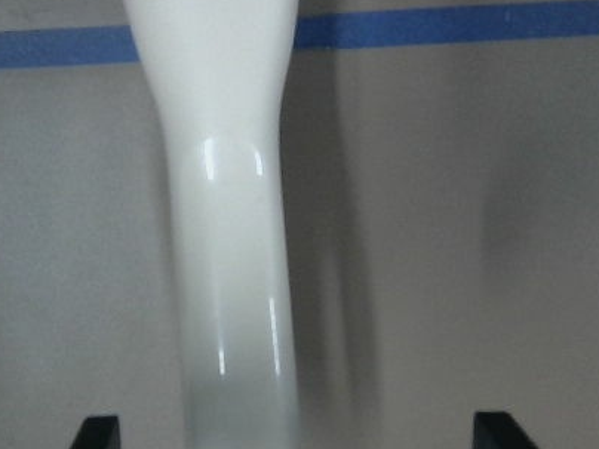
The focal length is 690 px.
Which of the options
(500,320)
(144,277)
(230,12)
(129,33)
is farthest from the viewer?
(500,320)

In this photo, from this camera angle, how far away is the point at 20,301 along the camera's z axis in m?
0.200

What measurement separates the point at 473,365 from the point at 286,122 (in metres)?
0.101

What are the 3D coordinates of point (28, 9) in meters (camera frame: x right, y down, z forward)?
(-0.072, -0.057, 0.176)

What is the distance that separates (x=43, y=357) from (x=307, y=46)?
122 millimetres

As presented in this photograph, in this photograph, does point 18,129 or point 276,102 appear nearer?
point 276,102

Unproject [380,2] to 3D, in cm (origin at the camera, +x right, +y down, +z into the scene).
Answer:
(2.2, -6.2, 19.0)

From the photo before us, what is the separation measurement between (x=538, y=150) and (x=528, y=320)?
2.18 inches

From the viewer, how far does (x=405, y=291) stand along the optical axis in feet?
0.715

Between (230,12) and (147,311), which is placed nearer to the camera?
(230,12)

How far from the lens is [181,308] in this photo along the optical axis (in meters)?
0.136

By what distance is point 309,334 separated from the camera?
21.7 centimetres

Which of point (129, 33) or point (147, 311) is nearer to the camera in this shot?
point (129, 33)

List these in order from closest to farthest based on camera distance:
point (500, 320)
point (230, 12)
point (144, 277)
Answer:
1. point (230, 12)
2. point (144, 277)
3. point (500, 320)

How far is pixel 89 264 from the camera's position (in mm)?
200

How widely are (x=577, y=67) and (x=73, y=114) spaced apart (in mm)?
145

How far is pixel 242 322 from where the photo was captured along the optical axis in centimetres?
13.1

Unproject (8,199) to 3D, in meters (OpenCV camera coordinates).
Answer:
(-0.083, -0.007, 0.191)

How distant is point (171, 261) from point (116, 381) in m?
0.043

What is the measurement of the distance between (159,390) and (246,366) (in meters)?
0.094

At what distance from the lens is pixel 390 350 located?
0.223 metres

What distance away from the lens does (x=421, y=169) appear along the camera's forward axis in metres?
0.207

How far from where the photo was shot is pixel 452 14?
0.194 metres
